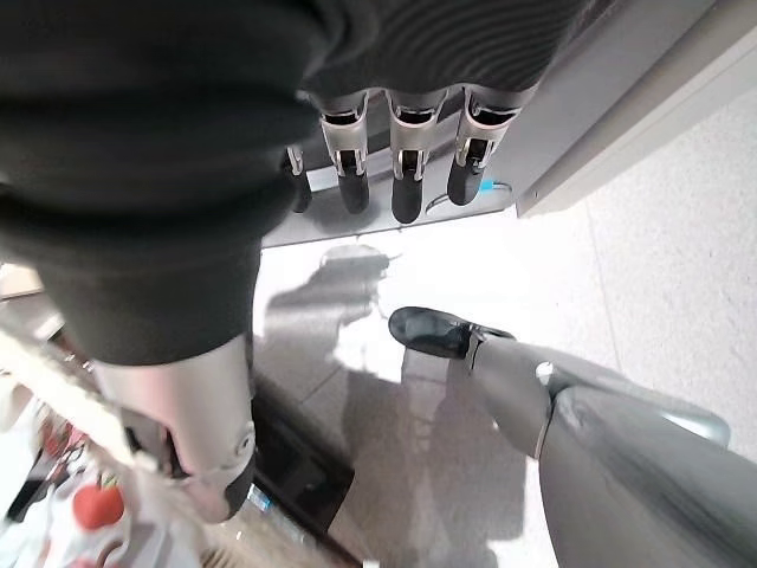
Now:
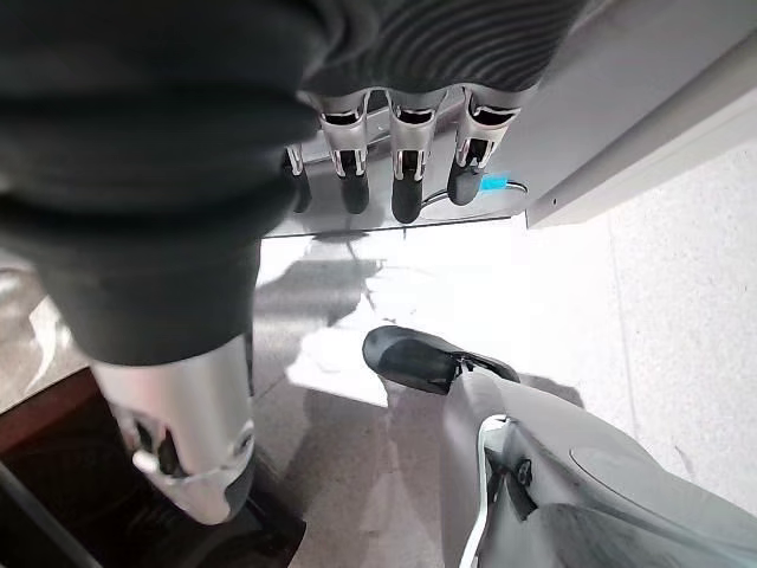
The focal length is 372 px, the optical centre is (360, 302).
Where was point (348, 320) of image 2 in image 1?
[375, 304]
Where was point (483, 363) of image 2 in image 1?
[487, 332]
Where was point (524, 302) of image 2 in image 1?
[521, 279]
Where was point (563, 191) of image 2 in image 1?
[544, 183]
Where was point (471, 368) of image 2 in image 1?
[482, 335]
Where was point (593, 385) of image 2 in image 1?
[583, 344]
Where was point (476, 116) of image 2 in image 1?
on the gripper
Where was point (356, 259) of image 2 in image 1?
[378, 254]
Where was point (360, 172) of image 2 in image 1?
on the gripper
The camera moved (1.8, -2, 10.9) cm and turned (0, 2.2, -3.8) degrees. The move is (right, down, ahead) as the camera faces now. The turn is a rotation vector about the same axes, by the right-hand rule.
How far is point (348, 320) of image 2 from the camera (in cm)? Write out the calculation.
In image 1: (375, 304)
Lens distortion: small
Corrected for the turn = (375, 304) rotated by (0, -2.2, 3.8) degrees = (361, 305)
Parallax in y = 305 - 320 = -15 px
Pixels from centre = 305 - 302 = 3 px
Depth = (focal length * move down - pixels from centre * move ahead) / parallax = (372 * (-2) - 3 * 10.9) / (-15) = (-744 - 32.7) / (-15) = -776.7 / (-15) = 51.8 cm
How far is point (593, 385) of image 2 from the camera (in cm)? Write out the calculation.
In image 1: (583, 344)
Lens distortion: small
Corrected for the turn = (583, 344) rotated by (0, -2.2, 3.8) degrees = (561, 357)
Parallax in x = 561 - 593 = -32 px
Pixels from centre = 561 - 360 = 201 px
Depth = (focal length * move right - pixels from centre * move ahead) / parallax = (372 * 1.8 - 201 * 10.9) / (-32) = (669.6 - 2190.9) / (-32) = -1521.3 / (-32) = 47.5 cm
